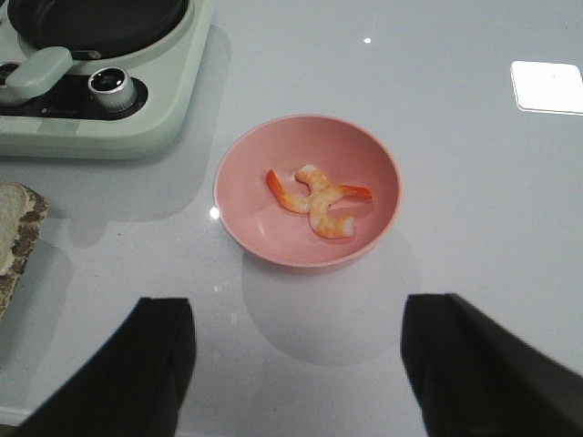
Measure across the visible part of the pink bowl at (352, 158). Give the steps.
Real size ≈ 13.1 cm
Opposite edges: (214, 191), (401, 191)
Apparent size = 401 − 214 = 187 px
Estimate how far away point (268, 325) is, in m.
0.33
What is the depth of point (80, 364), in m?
0.31
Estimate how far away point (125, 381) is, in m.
0.08
